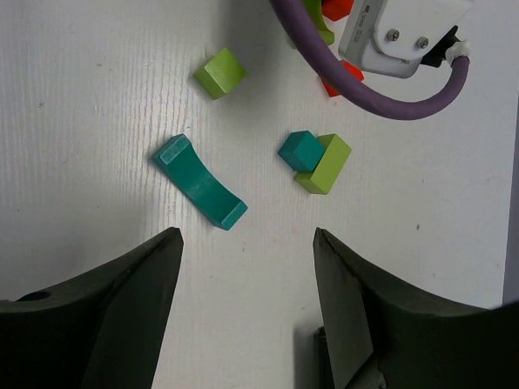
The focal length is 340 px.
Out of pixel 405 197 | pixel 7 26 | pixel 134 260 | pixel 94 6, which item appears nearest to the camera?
pixel 134 260

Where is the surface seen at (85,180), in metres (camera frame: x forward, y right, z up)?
(0.229, -0.117, 0.009)

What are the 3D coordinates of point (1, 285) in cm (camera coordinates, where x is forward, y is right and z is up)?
(20.9, -16.0, -5.7)

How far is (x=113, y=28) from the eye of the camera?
23.1 cm

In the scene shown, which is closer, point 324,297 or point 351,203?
point 324,297

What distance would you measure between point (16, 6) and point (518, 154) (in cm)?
65.7

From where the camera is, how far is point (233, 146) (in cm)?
28.0

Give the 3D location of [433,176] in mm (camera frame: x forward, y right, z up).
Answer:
(412, 212, 21)

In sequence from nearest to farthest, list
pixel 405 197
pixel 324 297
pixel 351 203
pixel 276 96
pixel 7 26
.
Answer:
pixel 324 297 < pixel 7 26 < pixel 276 96 < pixel 351 203 < pixel 405 197

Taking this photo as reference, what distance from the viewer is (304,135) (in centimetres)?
28.7

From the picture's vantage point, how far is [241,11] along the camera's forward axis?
277 mm

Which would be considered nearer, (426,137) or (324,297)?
(324,297)

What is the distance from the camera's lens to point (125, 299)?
90 mm

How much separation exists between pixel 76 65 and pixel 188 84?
0.246 ft

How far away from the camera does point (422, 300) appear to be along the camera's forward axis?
74 millimetres

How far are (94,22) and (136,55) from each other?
0.032 m

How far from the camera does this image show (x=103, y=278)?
0.296 feet

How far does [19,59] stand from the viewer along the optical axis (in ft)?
0.680

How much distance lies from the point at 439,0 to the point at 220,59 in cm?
14.1

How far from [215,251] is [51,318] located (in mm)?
221

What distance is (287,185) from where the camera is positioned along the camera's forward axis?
1.013 feet

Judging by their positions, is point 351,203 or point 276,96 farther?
point 351,203

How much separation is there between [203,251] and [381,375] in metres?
0.216
